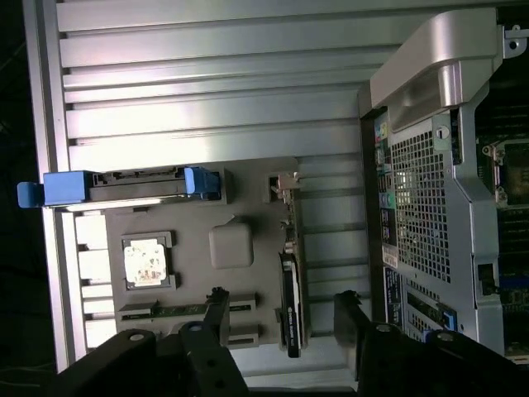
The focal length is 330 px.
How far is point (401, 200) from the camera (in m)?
0.301
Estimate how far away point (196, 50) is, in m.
0.367
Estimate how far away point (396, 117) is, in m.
0.303
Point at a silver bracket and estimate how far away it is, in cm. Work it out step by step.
Location: (515, 37)
Edge pixels: (515, 25), (516, 55)
Size in the image = √((516 - 515)² + (55 - 25)²) = 30 px
Real size ≈ 1.8 cm
Depth = focal length · real size / size in the image = 330 · 1.8 / 30 = 19.8 cm
